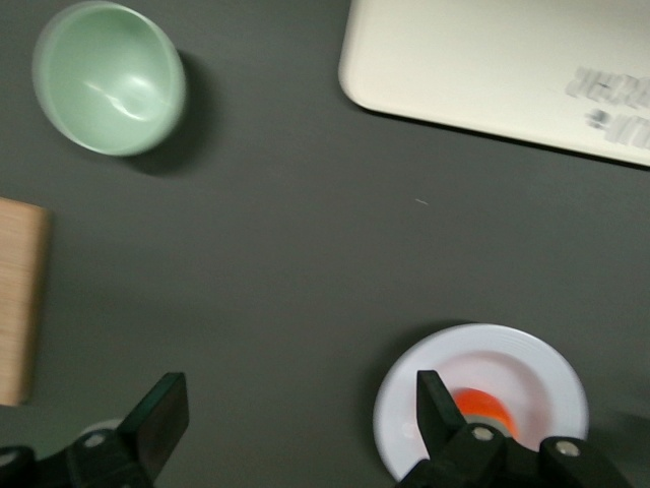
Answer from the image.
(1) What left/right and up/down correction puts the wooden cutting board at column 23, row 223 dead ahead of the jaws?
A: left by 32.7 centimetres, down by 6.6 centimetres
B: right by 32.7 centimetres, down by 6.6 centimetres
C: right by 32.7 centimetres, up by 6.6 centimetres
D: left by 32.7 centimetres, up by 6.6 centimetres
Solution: D
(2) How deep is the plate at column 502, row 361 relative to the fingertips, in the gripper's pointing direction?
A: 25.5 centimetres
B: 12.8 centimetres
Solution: A
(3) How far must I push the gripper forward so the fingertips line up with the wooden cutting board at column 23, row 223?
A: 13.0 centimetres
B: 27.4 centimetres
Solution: B
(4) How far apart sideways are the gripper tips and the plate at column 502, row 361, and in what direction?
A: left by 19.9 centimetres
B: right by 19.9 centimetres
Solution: B
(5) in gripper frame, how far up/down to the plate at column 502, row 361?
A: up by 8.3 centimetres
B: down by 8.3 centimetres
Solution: B
